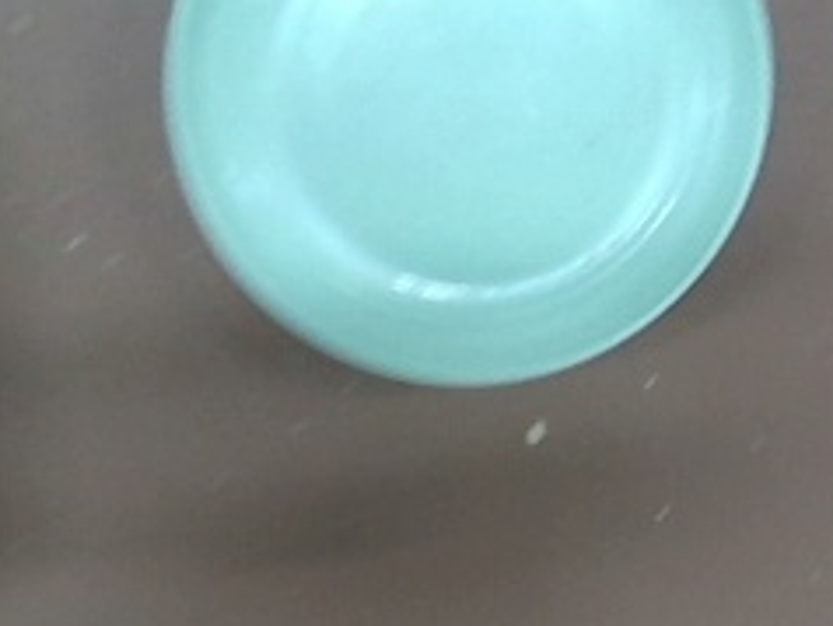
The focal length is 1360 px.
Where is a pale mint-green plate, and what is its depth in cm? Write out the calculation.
Position in the image: (474, 50)
Edges: (166, 80), (771, 80)
Apparent span = 771 − 166 = 605 px
Actual span ≈ 20.1 cm
Distance = focal length × actual span / apparent span = 1360 × 20.1 / 605 = 45.2 cm
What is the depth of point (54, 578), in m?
0.50
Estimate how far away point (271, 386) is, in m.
0.49
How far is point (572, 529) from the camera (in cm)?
51.4
